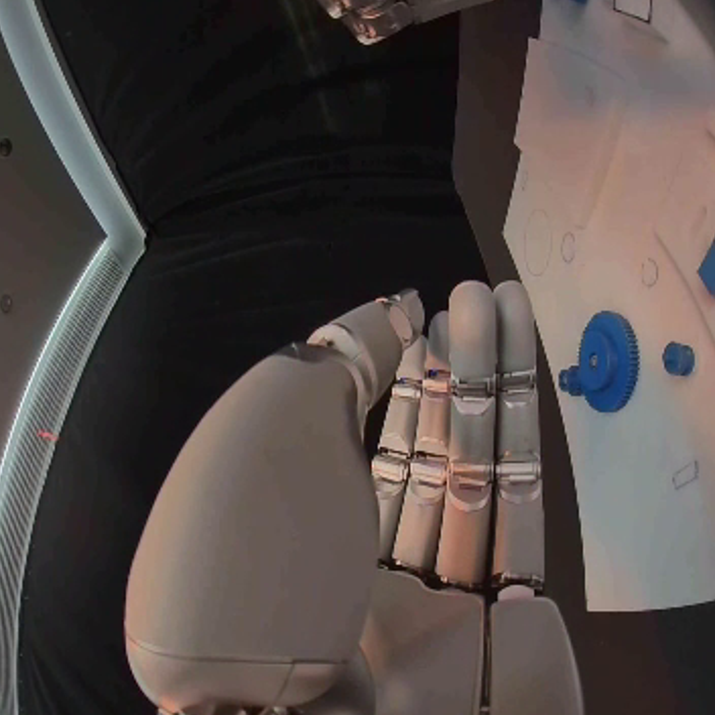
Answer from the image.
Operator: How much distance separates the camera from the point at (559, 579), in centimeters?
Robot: around 20.7cm
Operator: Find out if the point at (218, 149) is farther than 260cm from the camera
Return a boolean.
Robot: false
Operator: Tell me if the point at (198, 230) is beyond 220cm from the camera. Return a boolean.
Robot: false
